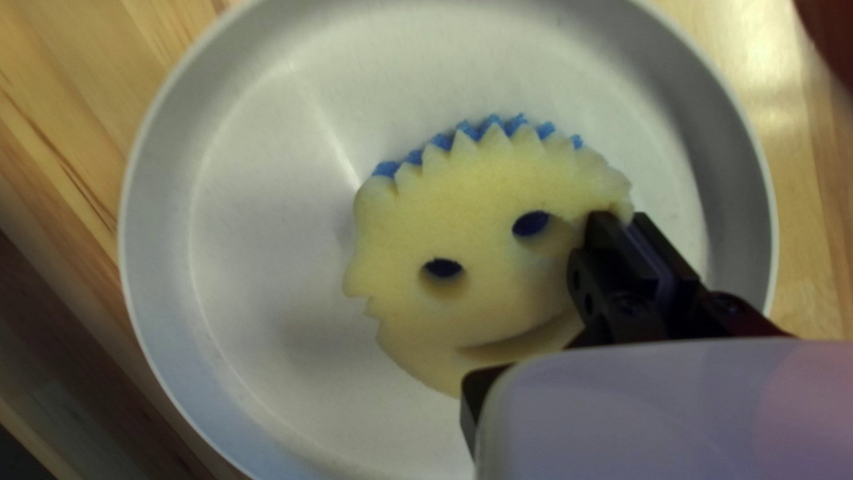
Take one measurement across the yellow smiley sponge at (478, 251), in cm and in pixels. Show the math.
True size ≈ 9.6 cm
Edges: (366, 308), (626, 178)
Size in pixels = √((626 − 366)² + (308 − 178)²) = 291 px
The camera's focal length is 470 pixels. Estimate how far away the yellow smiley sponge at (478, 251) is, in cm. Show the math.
Depth = focal length × true size ÷ size in pixels = 470 × 9.6 ÷ 291 = 15.5 cm
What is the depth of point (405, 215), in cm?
15.3
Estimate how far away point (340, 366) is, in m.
0.225
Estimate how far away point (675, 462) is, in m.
0.062
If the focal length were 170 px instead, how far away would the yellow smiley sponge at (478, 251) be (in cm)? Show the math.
Depth = focal length × true size ÷ size in pixels = 170 × 9.6 ÷ 291 = 5.6 cm
